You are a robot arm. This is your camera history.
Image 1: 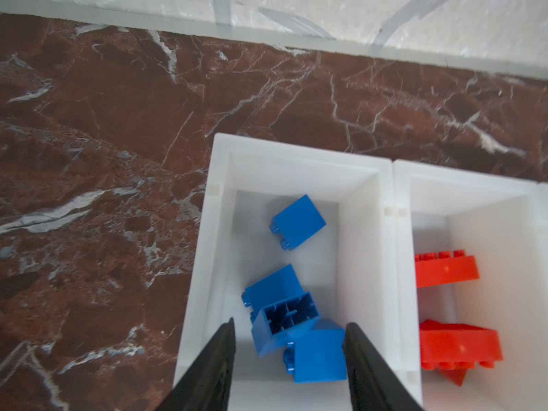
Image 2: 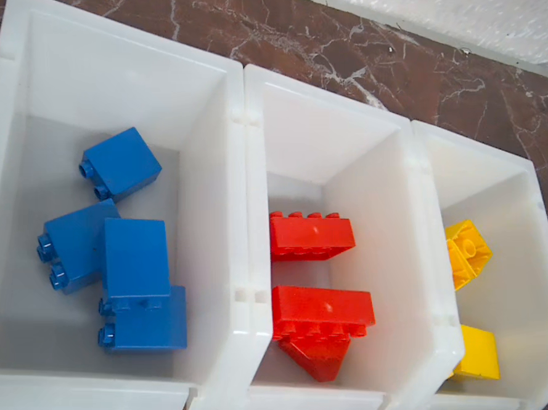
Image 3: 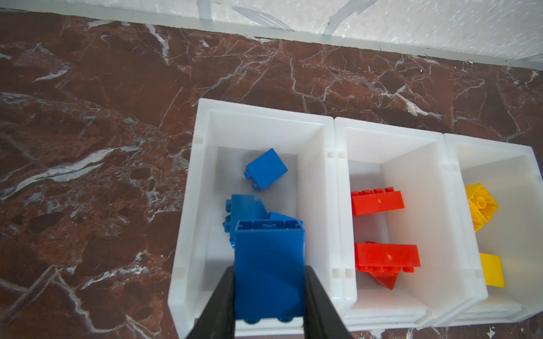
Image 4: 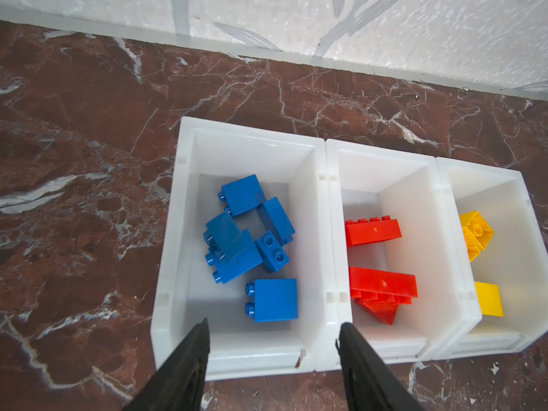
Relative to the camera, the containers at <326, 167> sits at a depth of 19.7 centimeters.
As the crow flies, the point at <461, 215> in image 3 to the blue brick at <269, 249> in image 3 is 20.1 centimeters.
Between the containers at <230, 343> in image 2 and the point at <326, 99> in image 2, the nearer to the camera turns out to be the containers at <230, 343> in image 2.
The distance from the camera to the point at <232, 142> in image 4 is 19.3 centimeters.
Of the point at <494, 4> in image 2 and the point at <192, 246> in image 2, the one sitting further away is the point at <494, 4> in image 2.
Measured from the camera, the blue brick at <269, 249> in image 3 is 8.2 centimeters away.
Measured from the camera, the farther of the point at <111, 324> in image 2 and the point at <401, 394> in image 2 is the point at <401, 394> in image 2.
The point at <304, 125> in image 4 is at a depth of 30.3 centimeters.
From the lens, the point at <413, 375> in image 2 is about 24.5 centimeters away.
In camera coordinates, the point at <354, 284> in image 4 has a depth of 20.9 centimeters.
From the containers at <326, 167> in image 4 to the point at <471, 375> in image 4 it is 28.5 centimeters.
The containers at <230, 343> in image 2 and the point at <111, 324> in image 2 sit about 6.5 centimeters from each other.
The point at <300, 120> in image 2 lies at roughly 27.5 centimeters from the camera.
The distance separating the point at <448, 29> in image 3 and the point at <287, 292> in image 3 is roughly 50.0 centimeters.
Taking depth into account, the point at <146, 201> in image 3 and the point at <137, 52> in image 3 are 18.0 centimeters apart.
